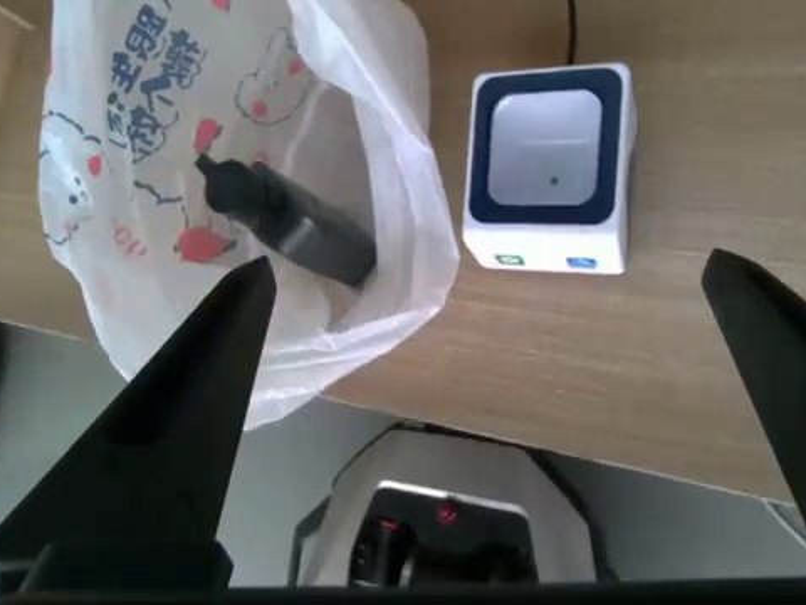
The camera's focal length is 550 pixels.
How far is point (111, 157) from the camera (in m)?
0.335
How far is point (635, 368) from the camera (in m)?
0.338
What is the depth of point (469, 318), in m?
0.381
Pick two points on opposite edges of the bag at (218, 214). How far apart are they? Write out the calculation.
Real span ≈ 23.4 cm
Opposite edges: (42, 214), (447, 214)
Apparent span = 447 - 42 = 405 px
